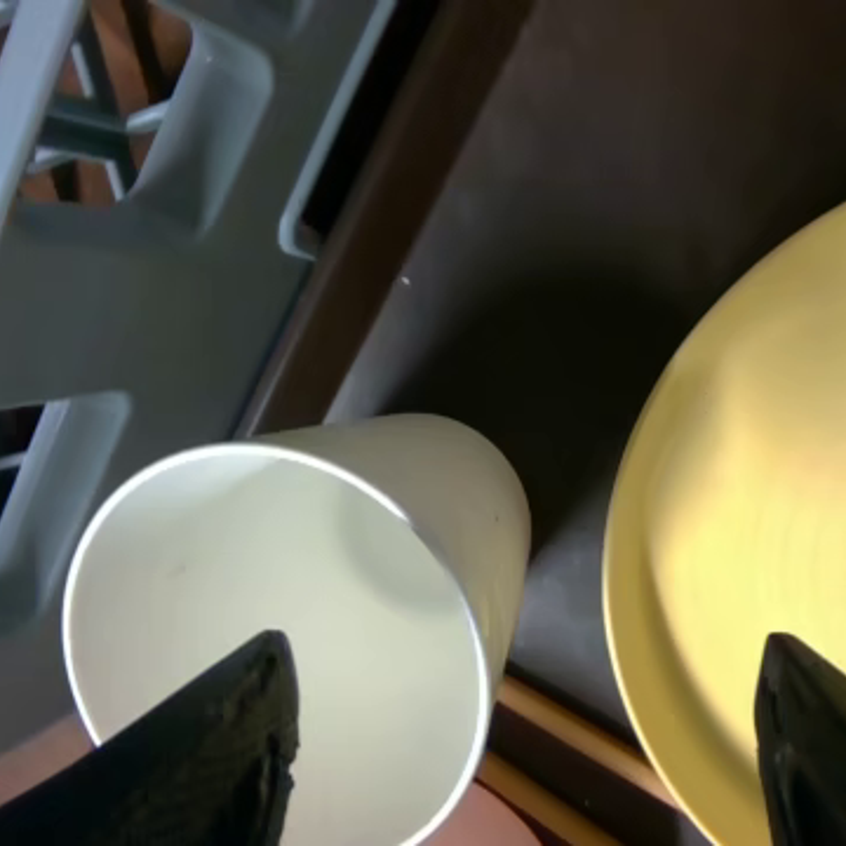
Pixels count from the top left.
Operator: If one sentence says the dish rack near x=109, y=318 is not left of centre and another says the dish rack near x=109, y=318 is not right of centre, which sentence is wrong, the second or the first?
Robot: the first
Operator: Relative to the dish rack near x=109, y=318, is the camera's pointing error a leftward one?
Robot: no
